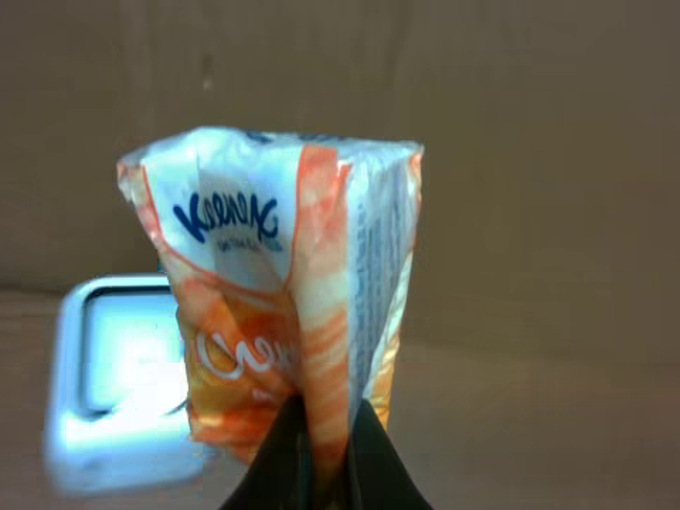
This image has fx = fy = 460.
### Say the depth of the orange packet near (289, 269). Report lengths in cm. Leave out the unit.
7.5

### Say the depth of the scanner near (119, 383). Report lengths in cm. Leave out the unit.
28.1

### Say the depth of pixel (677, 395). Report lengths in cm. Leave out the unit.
45.6

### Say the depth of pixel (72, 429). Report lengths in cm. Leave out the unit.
26.5

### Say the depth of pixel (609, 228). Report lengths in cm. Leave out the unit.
35.8

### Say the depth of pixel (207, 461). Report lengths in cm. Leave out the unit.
32.9

